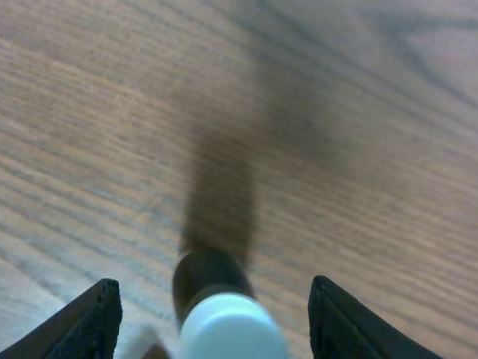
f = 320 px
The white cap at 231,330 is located 1.4cm from the end effector's fingertips.
